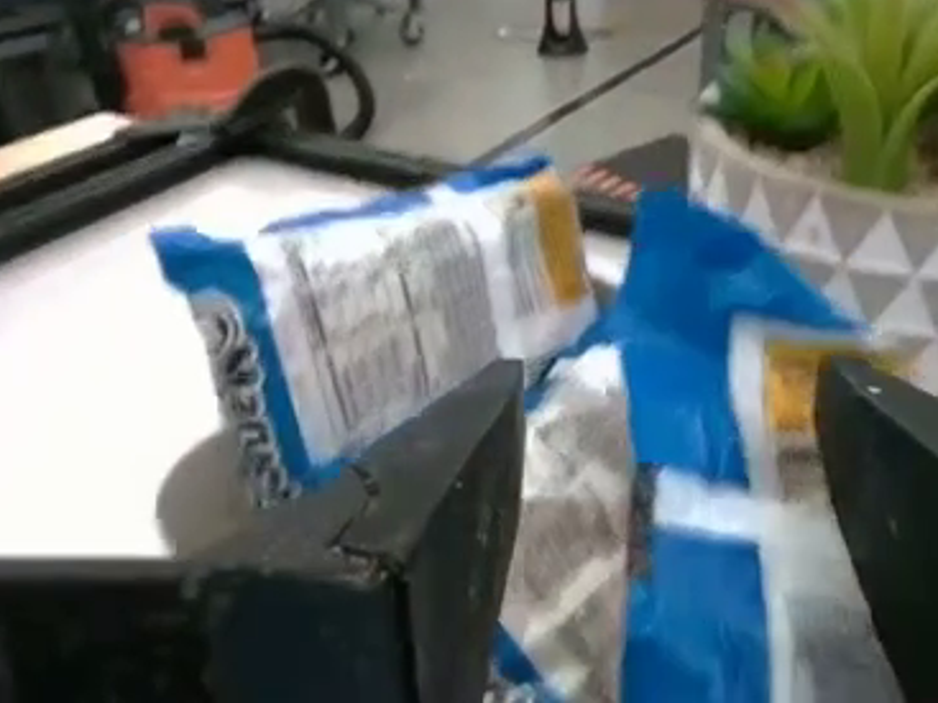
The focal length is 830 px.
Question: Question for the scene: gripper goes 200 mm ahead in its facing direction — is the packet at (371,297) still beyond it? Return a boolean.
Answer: False

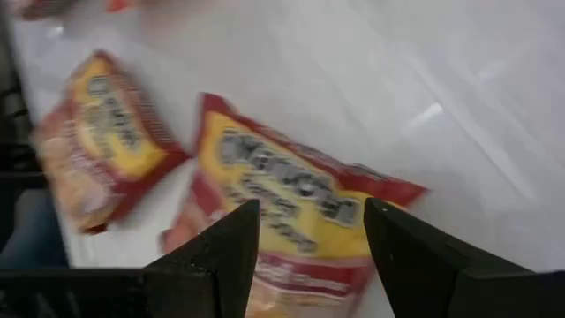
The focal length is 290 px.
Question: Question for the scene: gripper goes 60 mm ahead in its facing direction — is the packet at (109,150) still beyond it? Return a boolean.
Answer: True

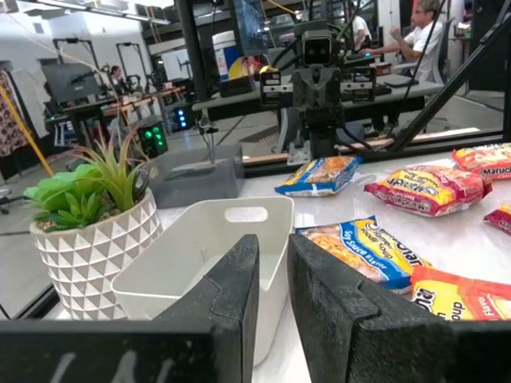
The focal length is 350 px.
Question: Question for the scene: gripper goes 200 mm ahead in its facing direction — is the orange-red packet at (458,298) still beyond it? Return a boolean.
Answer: False

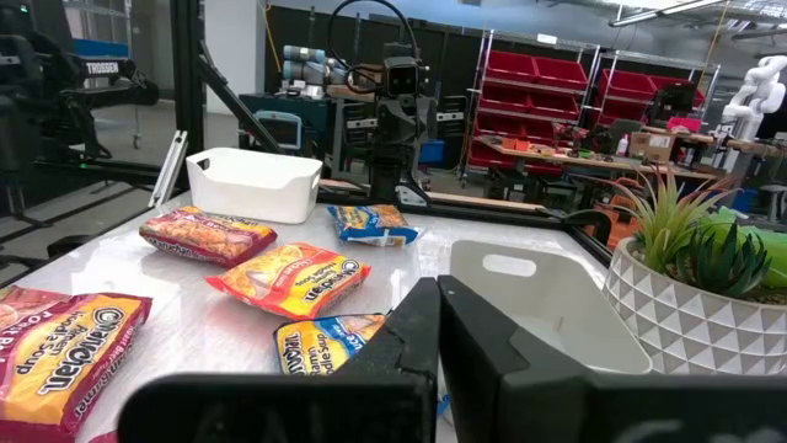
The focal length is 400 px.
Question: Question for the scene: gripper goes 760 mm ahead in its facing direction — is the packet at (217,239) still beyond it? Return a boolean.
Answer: False

